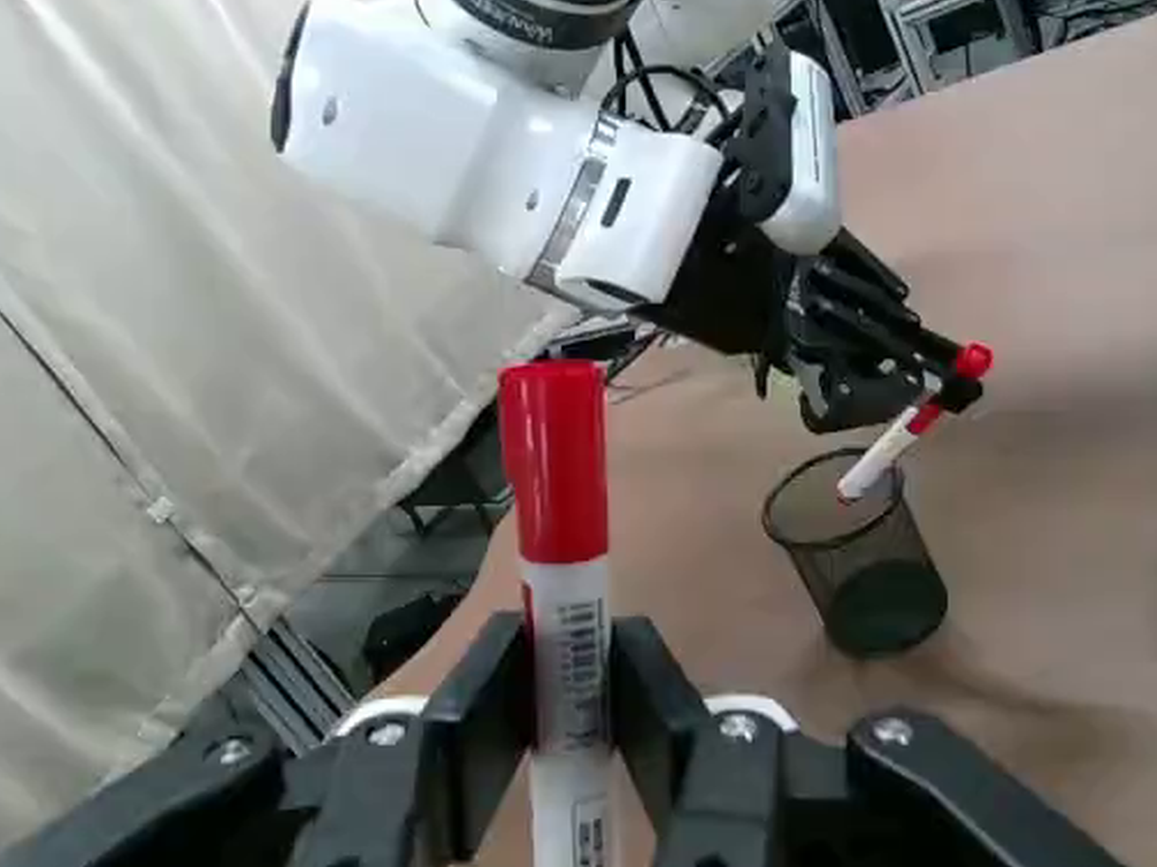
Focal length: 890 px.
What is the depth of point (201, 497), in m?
1.303
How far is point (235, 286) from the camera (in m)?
1.405
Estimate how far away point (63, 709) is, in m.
1.124
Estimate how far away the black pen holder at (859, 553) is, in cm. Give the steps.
Actual size: about 12.8 cm
Edges: (812, 458), (907, 649)
Apparent size = sqrt((907 - 812)^2 + (649 - 458)^2) = 213 px
Depth = focal length * actual size / apparent size = 890 * 12.8 / 213 = 53.5 cm
